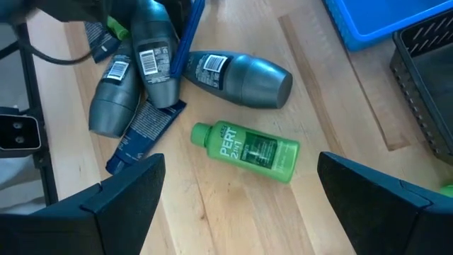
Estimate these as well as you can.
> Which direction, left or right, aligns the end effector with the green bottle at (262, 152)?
My answer: right.
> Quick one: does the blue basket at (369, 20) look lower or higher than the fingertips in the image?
In the image, the blue basket at (369, 20) appears higher than the fingertips.
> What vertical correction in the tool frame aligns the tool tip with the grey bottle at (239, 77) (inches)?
The up/down offset of the grey bottle at (239, 77) from the tool axis, in the gripper's frame, is 1.0 inches up.
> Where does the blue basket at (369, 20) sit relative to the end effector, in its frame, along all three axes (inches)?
4.7 inches to the right, 2.9 inches up and 5.2 inches forward, gripper frame.
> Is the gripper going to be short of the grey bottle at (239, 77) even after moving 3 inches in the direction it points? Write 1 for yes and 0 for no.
1
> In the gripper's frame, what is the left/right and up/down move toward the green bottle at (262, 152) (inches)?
Aligning the claw with the green bottle at (262, 152) in the gripper's frame takes 0.8 inches to the right and 1.3 inches down.
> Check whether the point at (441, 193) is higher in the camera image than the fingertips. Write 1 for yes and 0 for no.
0.
